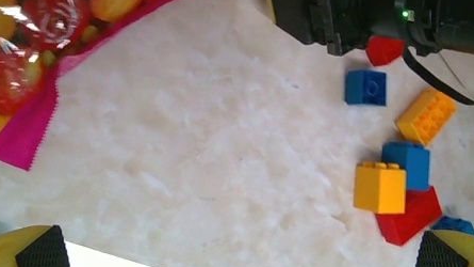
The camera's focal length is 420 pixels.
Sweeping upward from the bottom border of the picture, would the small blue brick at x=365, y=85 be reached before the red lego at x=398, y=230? no
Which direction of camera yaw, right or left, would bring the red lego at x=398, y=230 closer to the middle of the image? right
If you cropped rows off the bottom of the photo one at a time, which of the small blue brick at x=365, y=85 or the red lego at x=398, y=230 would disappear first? the red lego
